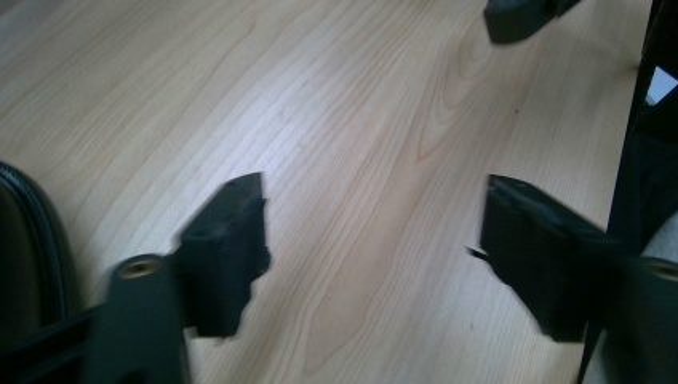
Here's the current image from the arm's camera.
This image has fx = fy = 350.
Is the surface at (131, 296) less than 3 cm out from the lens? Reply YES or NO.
NO.
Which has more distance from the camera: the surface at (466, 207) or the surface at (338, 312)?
surface at (466, 207)
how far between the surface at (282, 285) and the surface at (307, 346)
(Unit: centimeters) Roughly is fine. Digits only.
3
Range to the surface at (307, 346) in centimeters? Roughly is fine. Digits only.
15
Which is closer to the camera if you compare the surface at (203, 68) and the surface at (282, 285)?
surface at (282, 285)
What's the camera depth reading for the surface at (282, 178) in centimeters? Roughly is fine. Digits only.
18
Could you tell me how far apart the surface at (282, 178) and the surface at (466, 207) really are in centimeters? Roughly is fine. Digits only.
11
